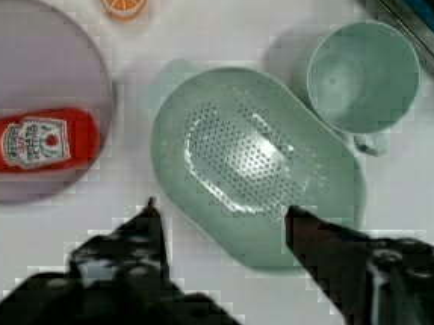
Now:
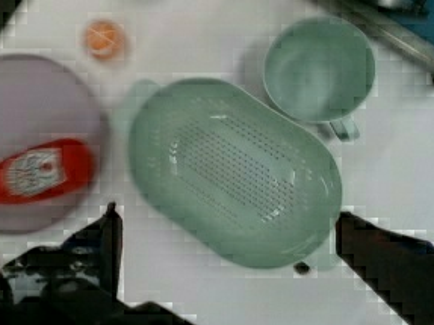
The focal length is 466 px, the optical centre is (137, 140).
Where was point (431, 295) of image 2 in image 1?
on the gripper
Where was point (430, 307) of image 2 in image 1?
on the gripper
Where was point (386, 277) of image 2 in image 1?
on the gripper
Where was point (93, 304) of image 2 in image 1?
on the gripper
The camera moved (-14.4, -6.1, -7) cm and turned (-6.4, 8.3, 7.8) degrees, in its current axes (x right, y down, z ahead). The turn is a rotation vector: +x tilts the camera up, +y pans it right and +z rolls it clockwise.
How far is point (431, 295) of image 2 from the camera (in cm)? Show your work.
In image 1: it moves with the camera, so can't triangulate
Depth by eye ≈ 11.9 cm
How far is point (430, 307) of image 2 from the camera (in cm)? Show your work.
In image 1: it moves with the camera, so can't triangulate
Depth by eye ≈ 11.9 cm
